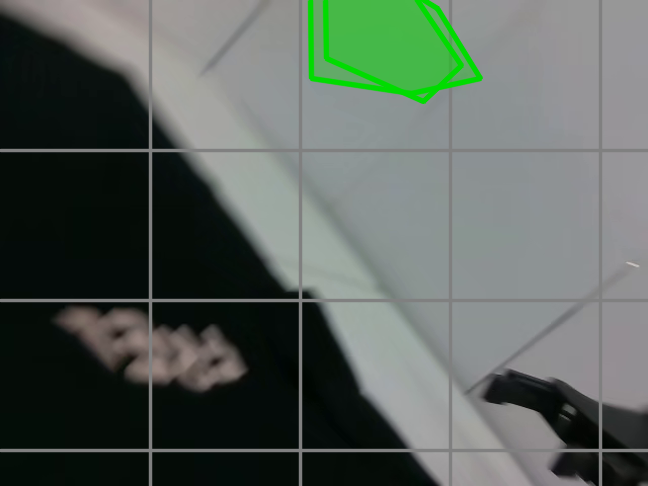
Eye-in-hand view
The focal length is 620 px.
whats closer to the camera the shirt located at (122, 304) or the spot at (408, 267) shirt located at (122, 304)
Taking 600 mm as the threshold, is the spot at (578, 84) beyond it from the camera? yep
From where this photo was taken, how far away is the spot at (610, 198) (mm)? 823
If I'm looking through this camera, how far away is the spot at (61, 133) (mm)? 526
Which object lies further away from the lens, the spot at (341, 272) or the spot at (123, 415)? spot at (341, 272)
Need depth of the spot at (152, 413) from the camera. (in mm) 342
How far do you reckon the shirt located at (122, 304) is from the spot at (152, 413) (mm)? 88
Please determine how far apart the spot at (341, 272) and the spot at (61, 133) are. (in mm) 446
